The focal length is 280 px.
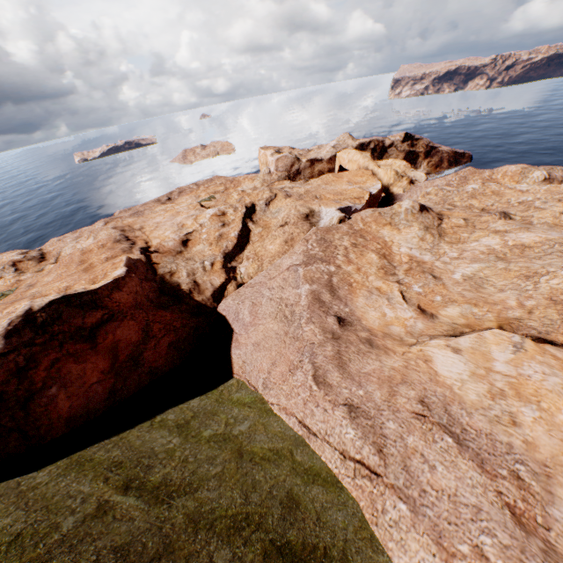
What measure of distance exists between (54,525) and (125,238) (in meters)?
32.4

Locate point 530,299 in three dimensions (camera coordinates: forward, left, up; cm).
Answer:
(1909, -1686, -122)

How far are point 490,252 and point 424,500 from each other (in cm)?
2206

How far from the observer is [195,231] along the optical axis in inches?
1553

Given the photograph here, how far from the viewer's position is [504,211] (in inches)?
1183

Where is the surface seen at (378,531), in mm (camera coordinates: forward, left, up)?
(11094, -3831, -9863)

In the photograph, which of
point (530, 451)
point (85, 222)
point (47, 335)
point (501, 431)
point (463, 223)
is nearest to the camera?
point (530, 451)

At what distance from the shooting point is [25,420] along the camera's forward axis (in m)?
13.2

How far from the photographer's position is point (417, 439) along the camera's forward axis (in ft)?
42.7

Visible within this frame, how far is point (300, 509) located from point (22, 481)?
36.4 ft

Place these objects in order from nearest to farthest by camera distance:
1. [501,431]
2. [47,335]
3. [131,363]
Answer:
[501,431] < [47,335] < [131,363]

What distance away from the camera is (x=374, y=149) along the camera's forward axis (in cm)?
6694

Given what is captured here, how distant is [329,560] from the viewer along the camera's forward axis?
1019 centimetres

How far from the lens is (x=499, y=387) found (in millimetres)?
14453

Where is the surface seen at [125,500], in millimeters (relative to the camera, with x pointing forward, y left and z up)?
(10664, 5915, -8315)

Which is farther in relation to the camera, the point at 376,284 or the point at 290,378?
the point at 376,284

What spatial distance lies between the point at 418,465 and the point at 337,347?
7.58 metres

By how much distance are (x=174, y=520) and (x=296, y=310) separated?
1416 cm

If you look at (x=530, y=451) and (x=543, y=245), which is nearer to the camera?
(x=530, y=451)

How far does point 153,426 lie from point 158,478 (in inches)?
151

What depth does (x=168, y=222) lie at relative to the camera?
42469 millimetres

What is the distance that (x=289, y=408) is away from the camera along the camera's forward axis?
53.7ft

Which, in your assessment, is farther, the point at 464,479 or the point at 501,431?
the point at 501,431
